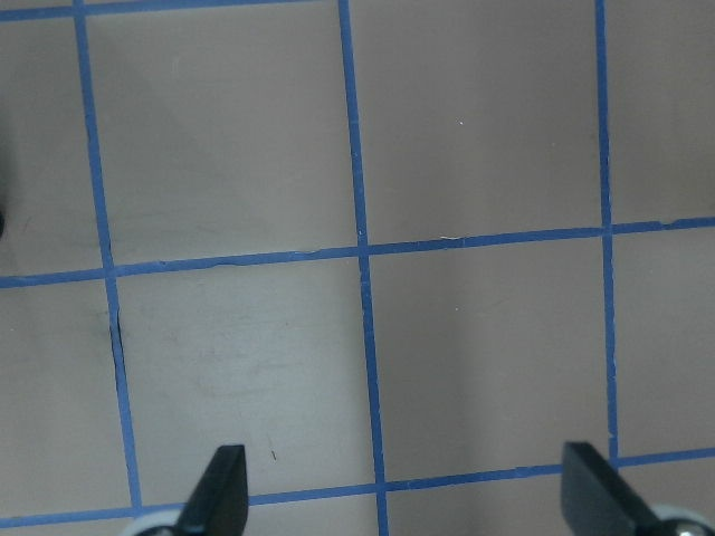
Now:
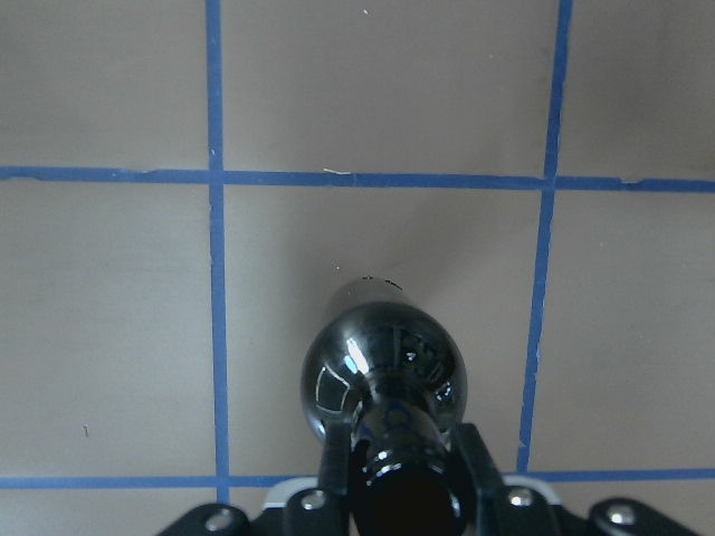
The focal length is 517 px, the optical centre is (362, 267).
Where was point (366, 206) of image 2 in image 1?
[474, 260]
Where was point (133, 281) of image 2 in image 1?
[306, 334]
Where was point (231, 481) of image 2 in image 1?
[387, 487]
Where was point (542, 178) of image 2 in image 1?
[601, 227]
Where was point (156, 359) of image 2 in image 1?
[325, 392]
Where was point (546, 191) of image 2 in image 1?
[606, 237]
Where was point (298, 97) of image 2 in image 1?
[419, 188]
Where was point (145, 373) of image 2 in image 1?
[317, 404]
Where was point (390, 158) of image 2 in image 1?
[488, 224]
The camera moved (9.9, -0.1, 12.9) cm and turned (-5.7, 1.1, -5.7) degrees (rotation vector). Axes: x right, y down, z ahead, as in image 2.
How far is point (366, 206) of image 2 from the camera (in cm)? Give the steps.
Same point in image 1: (474, 260)
Lens distortion: small
Corrected for the turn = (474, 260) rotated by (5.7, -1.1, 5.7) degrees = (467, 219)
Parallax in x = 467 - 366 = 101 px
Pixels from centre = 467 - 362 = 105 px
Depth = (focal length * move right - pixels from centre * move ahead) / parallax = (517 * 9.9 - 105 * 12.9) / 101 = (5118.3 - 1354.5) / 101 = 3763.8 / 101 = 37.3 cm
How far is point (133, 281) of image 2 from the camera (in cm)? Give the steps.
Same point in image 1: (306, 334)
Lens distortion: small
Corrected for the turn = (306, 334) rotated by (5.7, -1.1, 5.7) degrees = (293, 276)
Parallax in x = 293 - 133 = 160 px
Pixels from centre = 293 - 362 = -69 px
Depth = (focal length * move right - pixels from centre * move ahead) / parallax = (517 * 9.9 - (-69) * 12.9) / 160 = (5118.3 - (-890.1)) / 160 = 6008.4 / 160 = 37.6 cm
